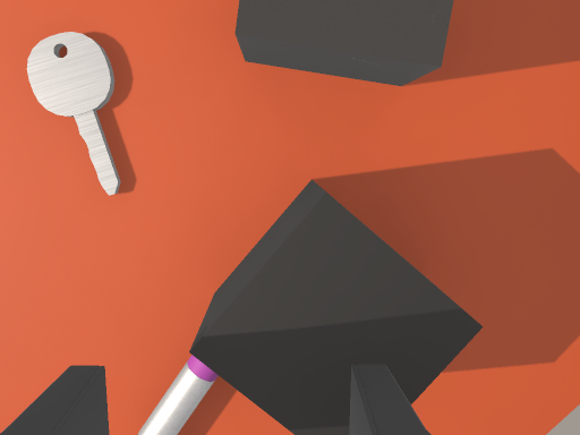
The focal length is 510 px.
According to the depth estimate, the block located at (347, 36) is 12 cm from the camera.
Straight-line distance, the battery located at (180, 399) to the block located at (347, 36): 11 cm.
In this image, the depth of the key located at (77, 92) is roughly 15 cm.
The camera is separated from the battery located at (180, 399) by 16 cm.
